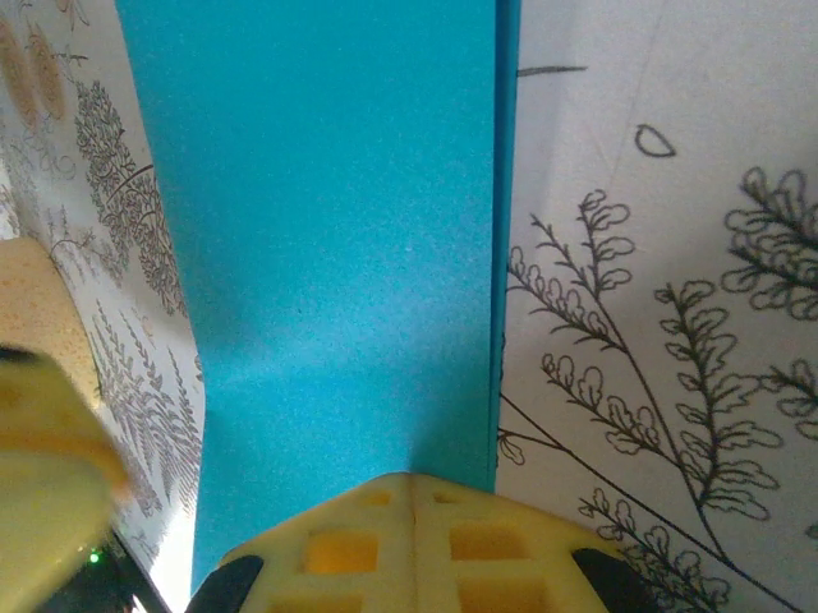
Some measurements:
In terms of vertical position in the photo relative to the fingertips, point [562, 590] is further down.
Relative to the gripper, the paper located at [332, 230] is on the left.
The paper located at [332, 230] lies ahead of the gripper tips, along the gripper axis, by 0.3 inches.
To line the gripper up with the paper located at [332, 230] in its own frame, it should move 0.5 inches to the left and 1.9 inches up.
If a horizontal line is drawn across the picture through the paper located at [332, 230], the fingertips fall below it.
